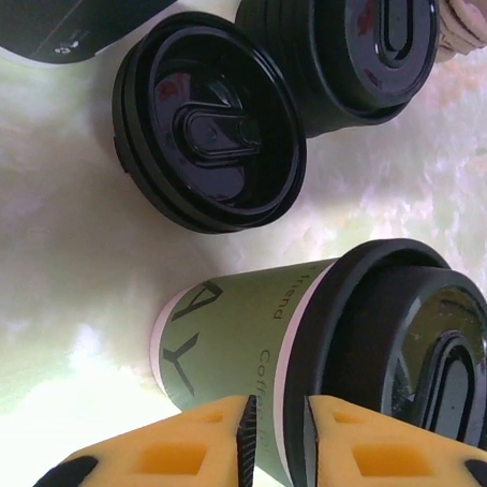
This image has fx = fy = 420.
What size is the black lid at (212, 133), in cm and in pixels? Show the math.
True size ≈ 8.6 cm
Edge pixels: (142, 41), (277, 218)
Size in the image = √((277 − 142)² + (218 − 41)²) = 223 px
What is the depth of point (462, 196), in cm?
40.3
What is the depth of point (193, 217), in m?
0.164
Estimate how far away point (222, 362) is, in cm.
13.3
